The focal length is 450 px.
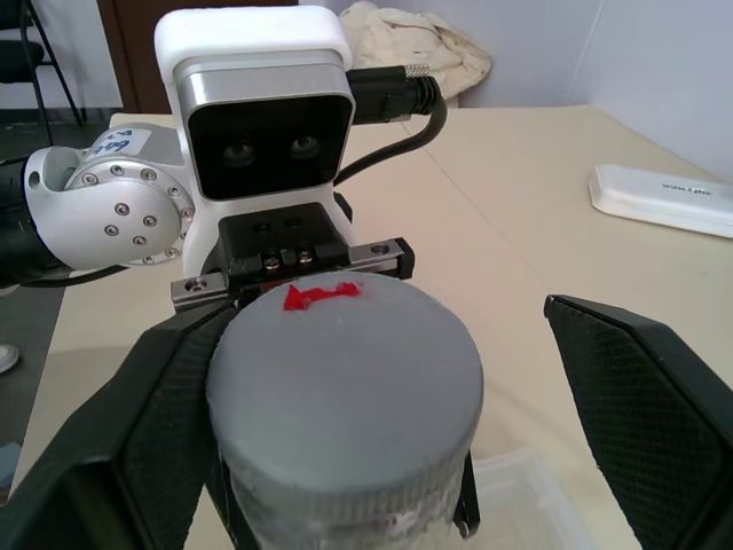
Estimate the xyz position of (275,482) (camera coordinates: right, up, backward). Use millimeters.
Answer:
(-12, -31, -66)

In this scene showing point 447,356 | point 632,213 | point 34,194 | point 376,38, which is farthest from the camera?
point 376,38

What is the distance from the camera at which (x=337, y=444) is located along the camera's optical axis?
69 millimetres

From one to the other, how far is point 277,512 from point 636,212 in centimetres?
54.7

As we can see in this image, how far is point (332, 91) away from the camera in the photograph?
4.23 inches

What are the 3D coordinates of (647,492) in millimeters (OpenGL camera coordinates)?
(45, -33, -68)

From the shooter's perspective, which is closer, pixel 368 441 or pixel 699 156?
pixel 368 441

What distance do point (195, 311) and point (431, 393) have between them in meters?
0.046

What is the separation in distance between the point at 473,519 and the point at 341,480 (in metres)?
0.063

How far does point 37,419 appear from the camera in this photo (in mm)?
263

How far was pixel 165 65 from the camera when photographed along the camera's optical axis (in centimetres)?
10.4

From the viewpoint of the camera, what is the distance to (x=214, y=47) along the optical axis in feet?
0.333

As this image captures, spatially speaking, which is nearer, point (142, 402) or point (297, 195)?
point (142, 402)

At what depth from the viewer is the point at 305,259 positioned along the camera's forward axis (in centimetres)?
13.4

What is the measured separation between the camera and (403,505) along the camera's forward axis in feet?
0.224

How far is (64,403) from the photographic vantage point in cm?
27.3

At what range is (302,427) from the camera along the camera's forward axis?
7.1 centimetres

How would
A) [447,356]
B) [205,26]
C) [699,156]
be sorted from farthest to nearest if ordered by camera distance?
[699,156] > [205,26] > [447,356]

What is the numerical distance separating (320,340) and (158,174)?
0.489 ft

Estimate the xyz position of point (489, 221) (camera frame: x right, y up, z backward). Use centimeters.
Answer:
(14.1, 5.6, -47.1)

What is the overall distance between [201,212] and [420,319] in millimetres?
93

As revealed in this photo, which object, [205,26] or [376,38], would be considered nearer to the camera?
[205,26]

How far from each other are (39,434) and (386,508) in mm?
270
